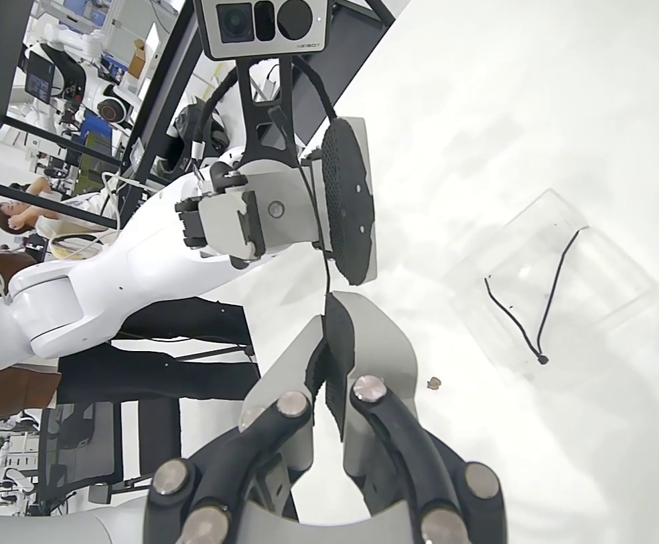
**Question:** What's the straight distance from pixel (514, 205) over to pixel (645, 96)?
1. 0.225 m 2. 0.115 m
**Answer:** 2.

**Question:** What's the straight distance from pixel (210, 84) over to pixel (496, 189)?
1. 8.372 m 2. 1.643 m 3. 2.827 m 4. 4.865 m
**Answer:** 3.

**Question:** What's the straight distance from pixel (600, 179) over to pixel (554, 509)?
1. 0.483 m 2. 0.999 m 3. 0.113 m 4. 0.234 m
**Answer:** 4.

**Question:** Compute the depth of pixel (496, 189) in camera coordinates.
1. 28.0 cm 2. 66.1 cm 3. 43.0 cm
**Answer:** 1.

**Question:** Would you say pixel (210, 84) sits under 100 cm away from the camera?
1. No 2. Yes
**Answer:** 1.

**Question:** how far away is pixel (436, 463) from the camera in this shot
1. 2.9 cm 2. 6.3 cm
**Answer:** 2.

